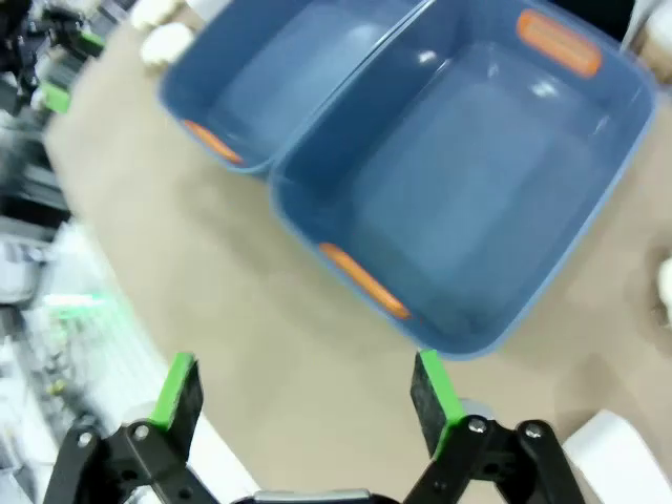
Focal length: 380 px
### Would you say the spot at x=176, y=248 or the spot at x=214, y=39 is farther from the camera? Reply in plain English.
Ranking the spot at x=176, y=248 and the spot at x=214, y=39 by depth, the farther comes out as the spot at x=176, y=248.

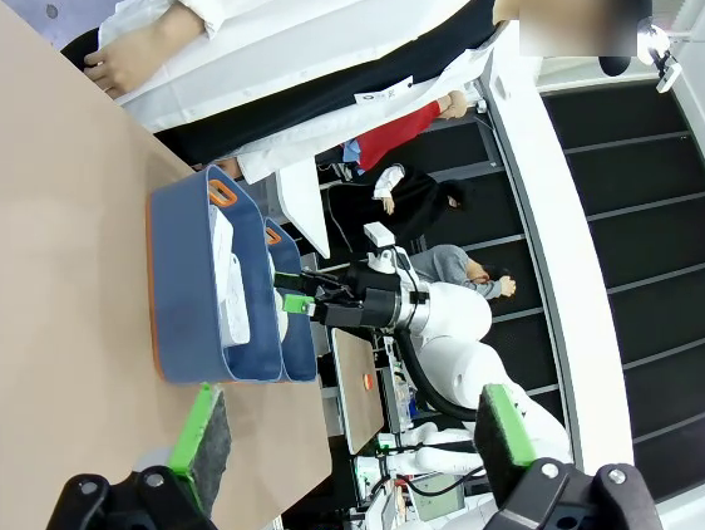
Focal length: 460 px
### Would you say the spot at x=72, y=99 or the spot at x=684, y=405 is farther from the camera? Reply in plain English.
Ranking the spot at x=72, y=99 and the spot at x=684, y=405 by depth, the farther comes out as the spot at x=684, y=405.

